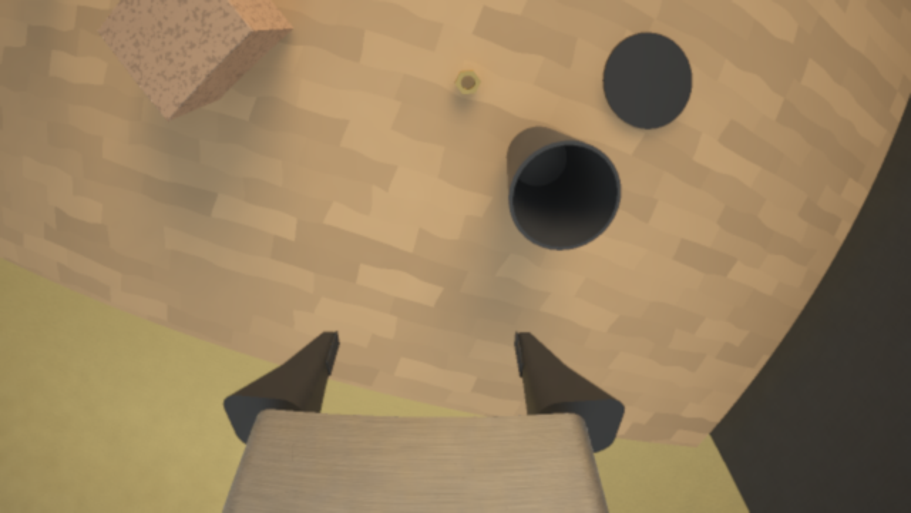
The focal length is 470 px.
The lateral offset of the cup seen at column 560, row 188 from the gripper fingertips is 10.8 cm right.
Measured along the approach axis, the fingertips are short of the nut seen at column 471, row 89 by 25.1 cm.
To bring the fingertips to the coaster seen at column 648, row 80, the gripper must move 18.9 cm right, 7.4 cm up and 26.2 cm forward.
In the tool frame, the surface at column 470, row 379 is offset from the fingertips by 3.2 cm right, 27.0 cm down and 25.5 cm forward.
